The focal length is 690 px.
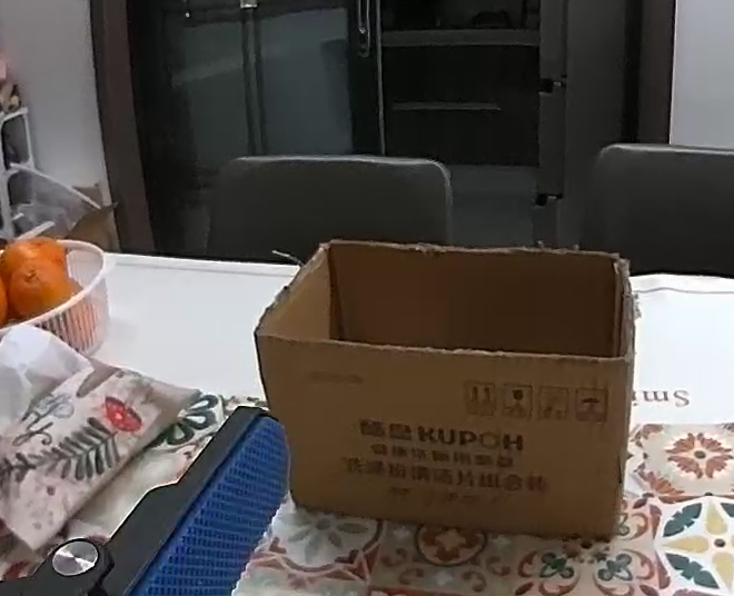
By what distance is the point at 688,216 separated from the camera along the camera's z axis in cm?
88.4

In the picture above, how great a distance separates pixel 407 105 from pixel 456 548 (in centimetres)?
331.9

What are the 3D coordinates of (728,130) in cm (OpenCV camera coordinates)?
(82.7, -38.3, 138.9)

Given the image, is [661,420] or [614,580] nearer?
[614,580]

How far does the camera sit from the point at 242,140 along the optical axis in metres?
1.89

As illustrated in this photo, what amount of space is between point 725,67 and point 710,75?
42 mm

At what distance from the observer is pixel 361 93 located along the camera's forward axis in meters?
1.70

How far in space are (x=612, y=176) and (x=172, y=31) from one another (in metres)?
1.40

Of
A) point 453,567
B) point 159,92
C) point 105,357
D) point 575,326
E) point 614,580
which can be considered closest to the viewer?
point 614,580

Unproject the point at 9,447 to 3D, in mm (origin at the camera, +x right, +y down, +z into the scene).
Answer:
(-281, 118, 469)

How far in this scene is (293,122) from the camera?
182.3cm

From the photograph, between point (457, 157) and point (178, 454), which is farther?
point (457, 157)

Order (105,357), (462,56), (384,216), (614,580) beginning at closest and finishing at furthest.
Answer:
(614,580) → (105,357) → (384,216) → (462,56)

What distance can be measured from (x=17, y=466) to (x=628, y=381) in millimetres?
431

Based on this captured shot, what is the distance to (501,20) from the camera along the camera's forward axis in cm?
328.8

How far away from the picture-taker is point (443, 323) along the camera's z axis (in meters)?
0.54

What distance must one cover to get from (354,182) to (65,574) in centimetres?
87.1

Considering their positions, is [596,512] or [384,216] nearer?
[596,512]

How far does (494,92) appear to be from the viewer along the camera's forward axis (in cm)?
336.7

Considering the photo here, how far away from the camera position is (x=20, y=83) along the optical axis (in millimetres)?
1905

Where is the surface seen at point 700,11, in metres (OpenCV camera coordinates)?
(0.716, -0.636, 1.289)

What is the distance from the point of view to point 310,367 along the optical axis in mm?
419

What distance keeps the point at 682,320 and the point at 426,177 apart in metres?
0.39
